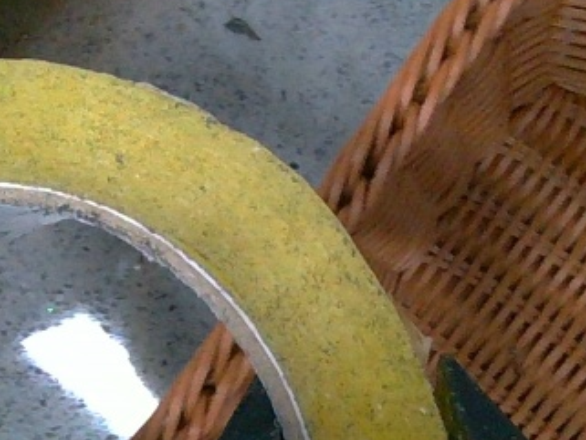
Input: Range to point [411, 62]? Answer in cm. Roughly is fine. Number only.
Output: 19
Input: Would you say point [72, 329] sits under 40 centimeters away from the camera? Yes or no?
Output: yes
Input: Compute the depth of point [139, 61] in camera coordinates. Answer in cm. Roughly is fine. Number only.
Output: 25
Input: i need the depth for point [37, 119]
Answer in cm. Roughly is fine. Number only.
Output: 8
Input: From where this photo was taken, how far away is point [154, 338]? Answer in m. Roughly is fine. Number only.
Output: 0.24
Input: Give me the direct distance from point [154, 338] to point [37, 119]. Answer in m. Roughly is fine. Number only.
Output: 0.17
